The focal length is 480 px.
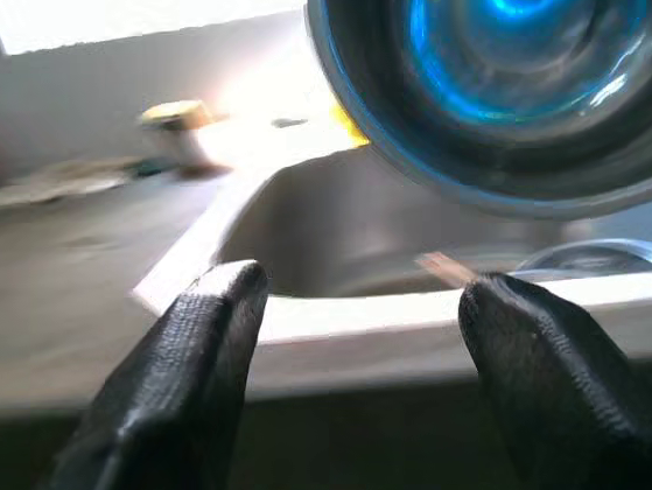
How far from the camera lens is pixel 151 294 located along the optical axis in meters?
0.28

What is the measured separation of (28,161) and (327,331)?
796mm

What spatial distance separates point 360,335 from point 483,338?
11.6 centimetres

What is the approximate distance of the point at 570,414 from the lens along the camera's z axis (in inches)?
2.47

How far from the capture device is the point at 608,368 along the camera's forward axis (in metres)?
0.06

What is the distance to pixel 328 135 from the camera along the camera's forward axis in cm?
65.5

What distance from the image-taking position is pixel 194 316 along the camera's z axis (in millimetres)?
71

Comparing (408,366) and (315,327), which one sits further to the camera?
(315,327)

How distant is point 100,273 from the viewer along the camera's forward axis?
13.12 inches

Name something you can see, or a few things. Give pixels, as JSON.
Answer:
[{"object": "bowl", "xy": [516, 68]}]

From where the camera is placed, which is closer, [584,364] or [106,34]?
[584,364]

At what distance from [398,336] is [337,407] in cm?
4.1

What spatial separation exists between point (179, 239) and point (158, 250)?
2.2 centimetres

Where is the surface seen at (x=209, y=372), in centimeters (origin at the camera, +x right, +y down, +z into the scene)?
(-1.6, 1.7, 6.4)

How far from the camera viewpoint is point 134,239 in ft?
1.30

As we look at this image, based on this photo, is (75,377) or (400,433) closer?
(400,433)

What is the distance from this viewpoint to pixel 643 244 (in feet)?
1.65

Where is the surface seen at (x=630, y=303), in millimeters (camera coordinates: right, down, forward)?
(126, 24, 195)
